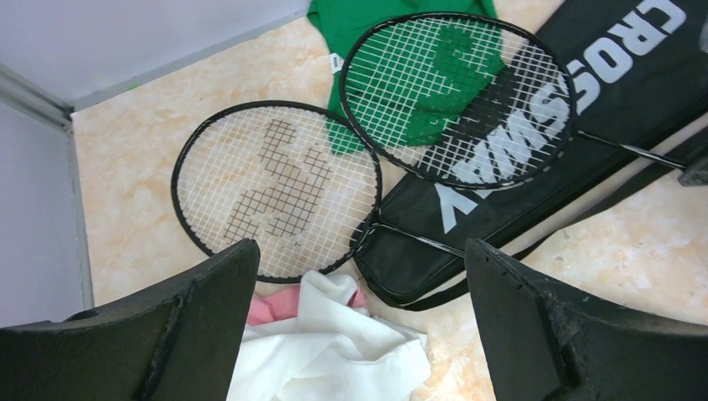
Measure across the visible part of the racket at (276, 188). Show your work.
Real span ≈ 21.6 cm
Opposite edges: (265, 101), (289, 283)
Apparent span = sqrt((289 - 265)^2 + (283 - 101)^2) = 184 px
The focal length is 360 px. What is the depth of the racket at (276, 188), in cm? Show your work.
Distance from the camera = focal length * real span / apparent span = 360 * 21.6 / 184 = 42.3 cm
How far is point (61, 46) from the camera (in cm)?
43.8
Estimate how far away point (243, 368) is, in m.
0.300
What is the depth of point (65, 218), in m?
0.464
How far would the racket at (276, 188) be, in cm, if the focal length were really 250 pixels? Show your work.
Distance from the camera = focal length * real span / apparent span = 250 * 21.6 / 184 = 29.3 cm
